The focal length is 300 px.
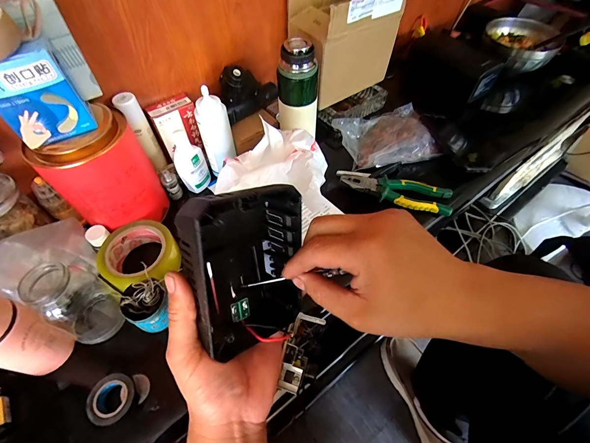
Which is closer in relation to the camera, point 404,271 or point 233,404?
point 404,271

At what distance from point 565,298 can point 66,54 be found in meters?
0.570

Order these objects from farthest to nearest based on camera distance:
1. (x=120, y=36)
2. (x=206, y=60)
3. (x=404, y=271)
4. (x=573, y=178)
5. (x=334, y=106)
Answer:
(x=573, y=178) → (x=334, y=106) → (x=206, y=60) → (x=120, y=36) → (x=404, y=271)

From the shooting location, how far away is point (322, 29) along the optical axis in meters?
0.519

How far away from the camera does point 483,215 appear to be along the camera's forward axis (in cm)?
89.6

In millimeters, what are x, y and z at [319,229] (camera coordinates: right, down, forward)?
(18, 6, 229)

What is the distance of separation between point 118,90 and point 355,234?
0.454m

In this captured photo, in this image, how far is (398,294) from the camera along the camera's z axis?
0.645 ft

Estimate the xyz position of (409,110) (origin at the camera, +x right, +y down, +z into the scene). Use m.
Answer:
(0.246, -0.238, 0.651)

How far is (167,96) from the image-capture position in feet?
1.689

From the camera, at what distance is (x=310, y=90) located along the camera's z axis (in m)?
0.477

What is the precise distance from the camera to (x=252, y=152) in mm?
450

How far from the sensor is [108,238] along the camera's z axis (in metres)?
0.451

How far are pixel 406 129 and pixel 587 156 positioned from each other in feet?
2.666

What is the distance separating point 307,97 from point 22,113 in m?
0.358

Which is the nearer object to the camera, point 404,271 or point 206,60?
point 404,271

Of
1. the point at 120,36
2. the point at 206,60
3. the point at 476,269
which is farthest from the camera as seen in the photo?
the point at 206,60

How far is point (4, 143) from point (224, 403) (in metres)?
0.459

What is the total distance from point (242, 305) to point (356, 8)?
0.501 m

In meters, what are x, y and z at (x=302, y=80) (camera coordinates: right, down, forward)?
(0.011, -0.212, 0.455)

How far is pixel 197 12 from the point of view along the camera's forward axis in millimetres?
465

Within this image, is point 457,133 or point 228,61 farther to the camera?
point 457,133

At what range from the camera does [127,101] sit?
0.453m
